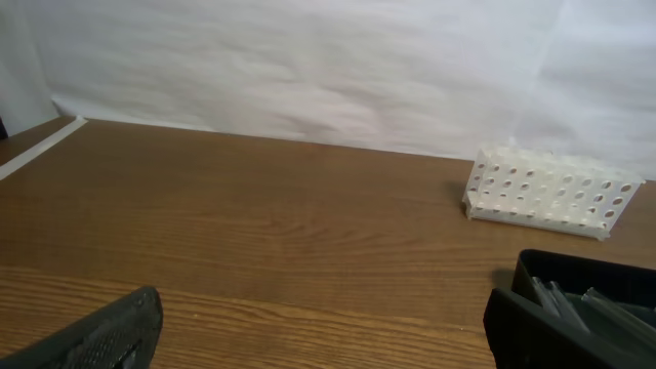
i need the depth for the white backdrop at column 308, row 63
Give it in inches.
22.6
How far is the rack at column 547, row 190 from me, looking through this camera in inches?
17.2
I'd like the distance from the camera to the surface at column 210, row 332. Give it in inches.
11.0
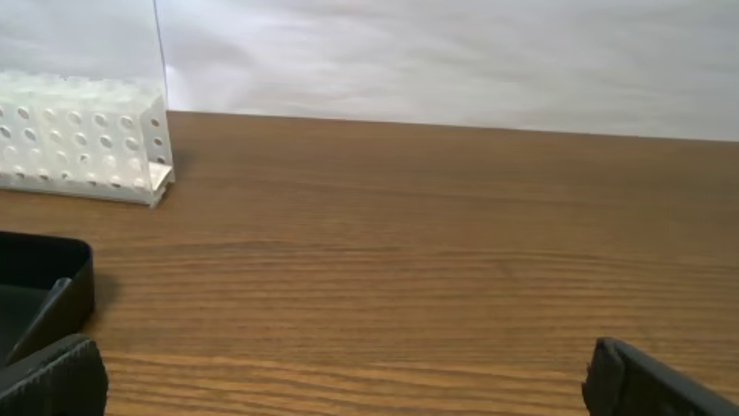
i need the depth for the rack at column 52, row 137
Give it in inches.
16.6
How far is the surface at column 570, row 211 from me, looking through this camera in inches?
19.2
I'd like the distance from the camera to the surface at column 90, row 93. Give it in inches.
16.4
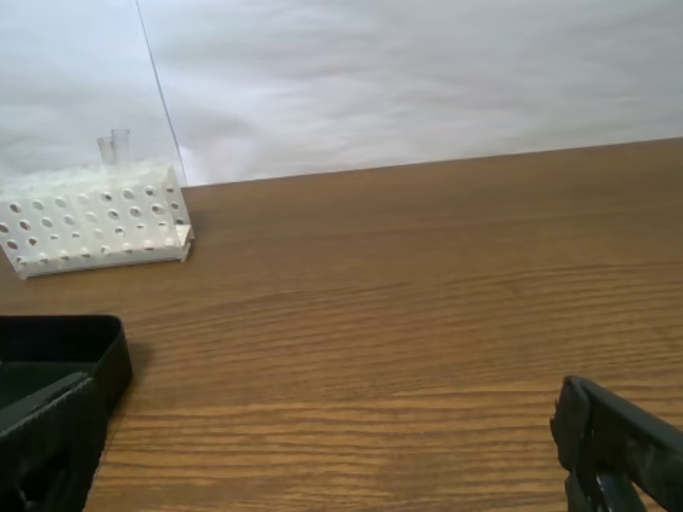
i need the depth for the surface at column 319, row 471
Give it in inches.
10.5
How far is the rack at column 88, row 221 from me, looking through this camera in inches?
17.7
I'd like the distance from the camera to the surface at column 127, row 199. Give it in inches.
17.3
